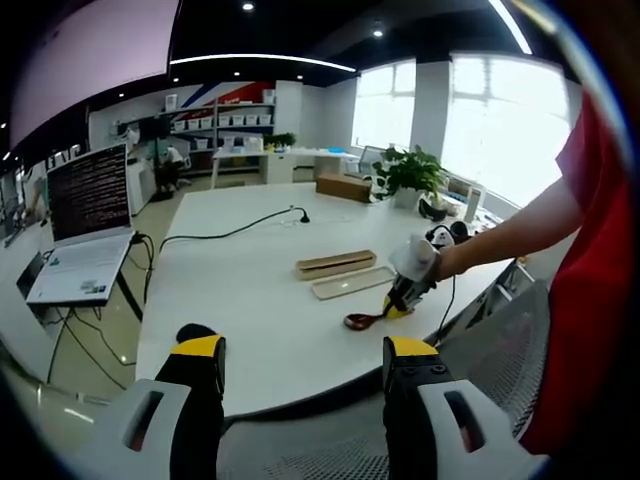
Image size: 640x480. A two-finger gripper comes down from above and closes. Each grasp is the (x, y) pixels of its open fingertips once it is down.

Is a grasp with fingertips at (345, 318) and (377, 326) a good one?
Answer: No

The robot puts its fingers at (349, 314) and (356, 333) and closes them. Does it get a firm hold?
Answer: Yes

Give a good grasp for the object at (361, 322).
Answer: [[359, 312], [368, 333]]

